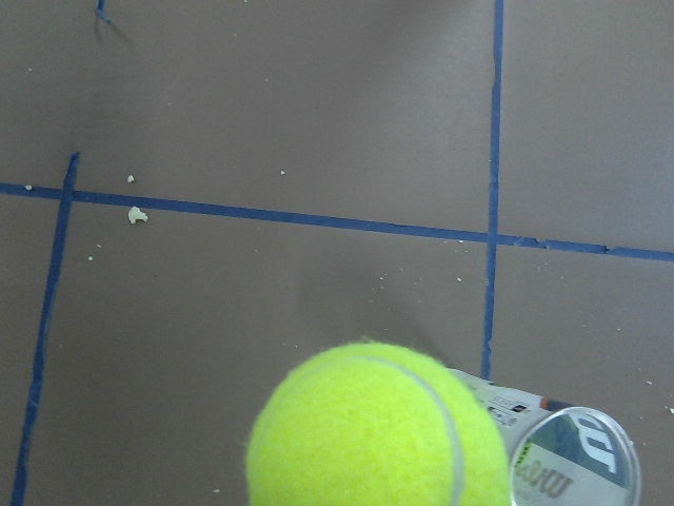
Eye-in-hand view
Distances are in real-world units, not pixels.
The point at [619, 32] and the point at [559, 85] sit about 10 centimeters from each other.
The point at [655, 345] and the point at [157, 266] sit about 50 centimeters from each other.
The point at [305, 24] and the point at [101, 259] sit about 29 centimeters from each other.
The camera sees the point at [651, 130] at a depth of 53 centimeters.
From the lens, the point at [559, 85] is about 52 centimeters away.
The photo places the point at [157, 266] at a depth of 44 centimeters.
